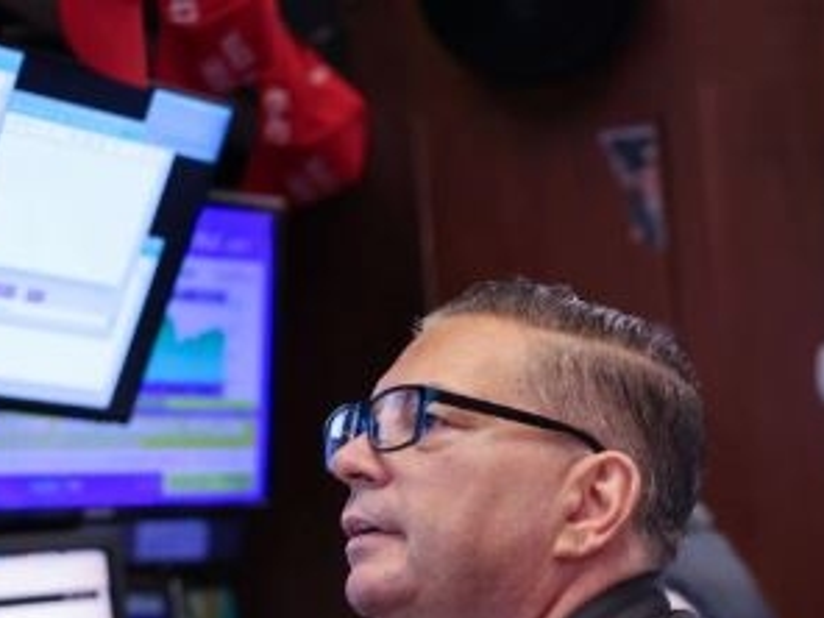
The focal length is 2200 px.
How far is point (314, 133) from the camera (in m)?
3.365
